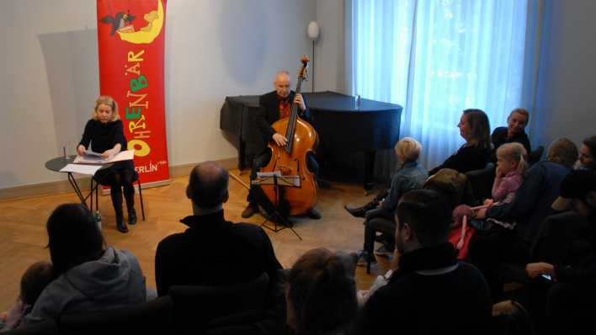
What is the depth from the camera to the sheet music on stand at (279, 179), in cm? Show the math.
Opposite edges: (252, 181), (301, 184)
Real size parallel to the image plane ≈ 38.2 cm
Apparent size = √((301 − 252)² + (184 − 181)²) = 49 px
Focal length ≈ 500 px
Depth = focal length × real size / apparent size = 500 × 38.2 / 49 = 389.8 cm
